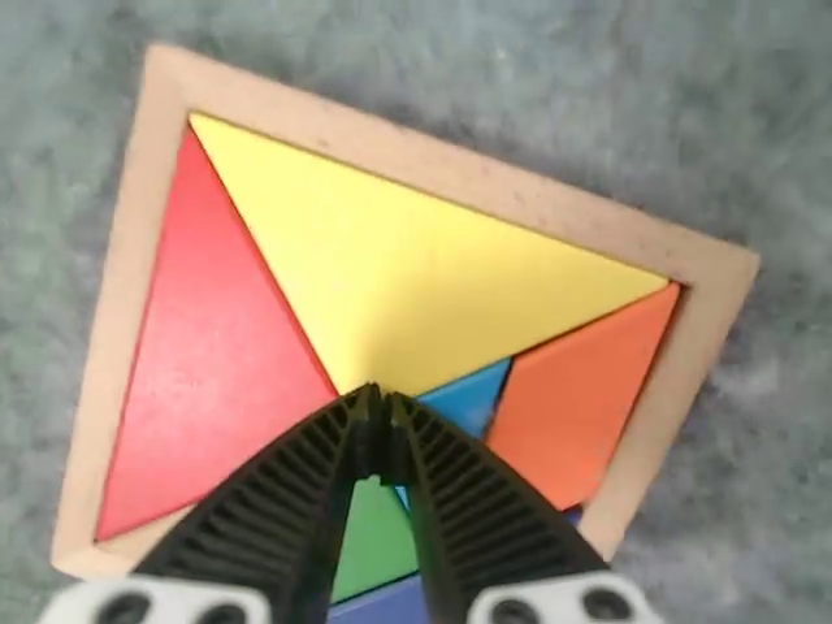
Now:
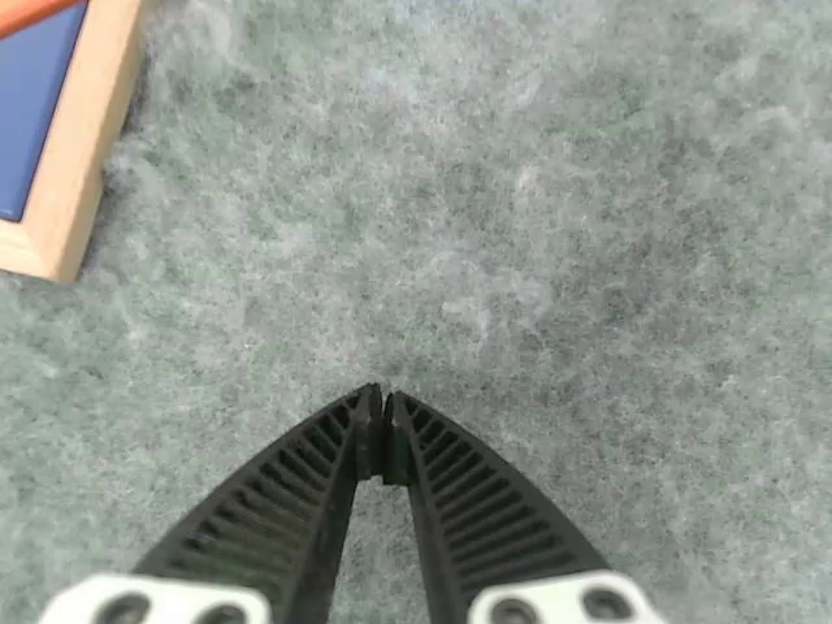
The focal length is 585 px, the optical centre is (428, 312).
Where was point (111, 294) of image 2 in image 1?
out of view
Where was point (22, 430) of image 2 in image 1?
out of view
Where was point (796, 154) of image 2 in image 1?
out of view
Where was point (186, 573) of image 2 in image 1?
on the gripper
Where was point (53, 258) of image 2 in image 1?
out of view
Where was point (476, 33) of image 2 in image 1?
out of view
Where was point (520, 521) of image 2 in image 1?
on the gripper
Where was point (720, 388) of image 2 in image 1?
out of view
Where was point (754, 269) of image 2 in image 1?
out of view
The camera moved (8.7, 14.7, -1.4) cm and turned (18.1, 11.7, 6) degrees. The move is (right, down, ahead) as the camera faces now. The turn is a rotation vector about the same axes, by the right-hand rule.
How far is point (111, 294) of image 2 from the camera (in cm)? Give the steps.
In image 1: out of view, so can't triangulate
Estimated depth ≈ 13.0 cm
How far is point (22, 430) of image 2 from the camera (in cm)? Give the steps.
In image 1: out of view, so can't triangulate
Estimated depth ≈ 12.6 cm
